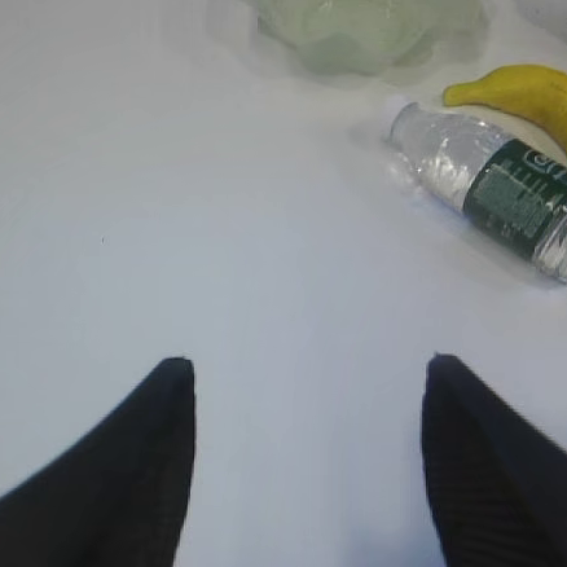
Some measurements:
1. Along the approach direction, how far is the bottle past the fingertips? No need to be exact.
0.27 meters
2. lateral offset of the bottle from the gripper fingers? No need to be exact.
right: 0.13 meters
3. Which way to the banana near <543, 95> from the tool tip, left or right?
right
4. what depth is the banana near <543, 95> at
No need to be exact.
0.48 meters
